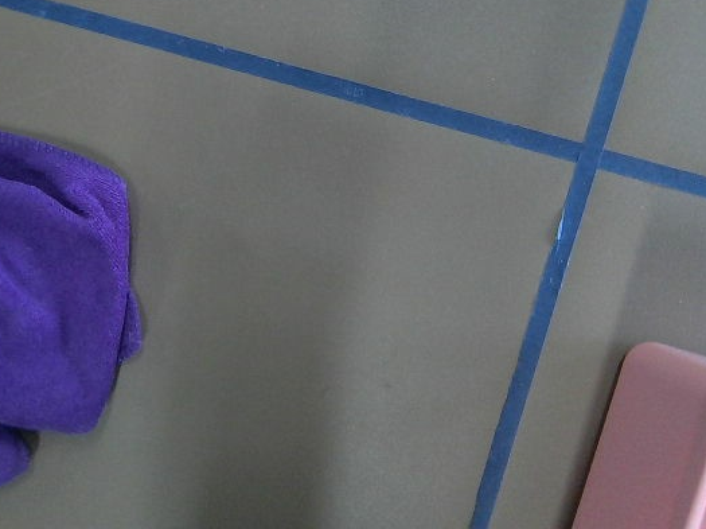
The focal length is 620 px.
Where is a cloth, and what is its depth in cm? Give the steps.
Location: (3, 302)
Edges: (18, 136), (18, 474)
Apparent size = 474 - 136 = 338 px
True size: about 17.6 cm
Depth = focal length * true size / apparent size = 620 * 17.6 / 338 = 32.3 cm
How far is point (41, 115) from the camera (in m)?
0.327
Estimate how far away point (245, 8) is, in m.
0.316
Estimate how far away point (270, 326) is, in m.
0.320
